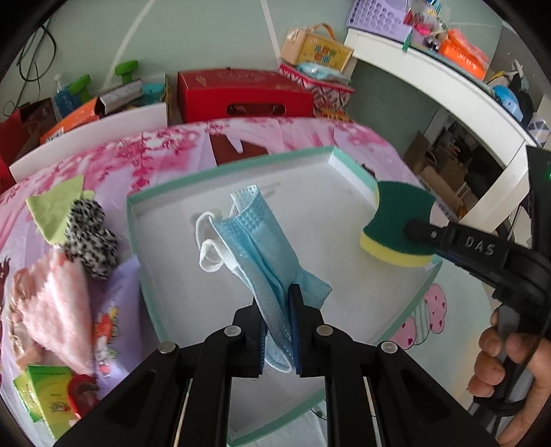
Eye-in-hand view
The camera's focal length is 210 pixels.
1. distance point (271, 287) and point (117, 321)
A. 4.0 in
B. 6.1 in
A.
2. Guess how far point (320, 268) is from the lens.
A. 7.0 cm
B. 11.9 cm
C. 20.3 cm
C.
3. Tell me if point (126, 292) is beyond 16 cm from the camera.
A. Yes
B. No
B.
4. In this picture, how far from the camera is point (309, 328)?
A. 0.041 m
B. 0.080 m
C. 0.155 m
B.
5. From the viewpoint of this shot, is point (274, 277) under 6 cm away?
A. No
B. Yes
A.
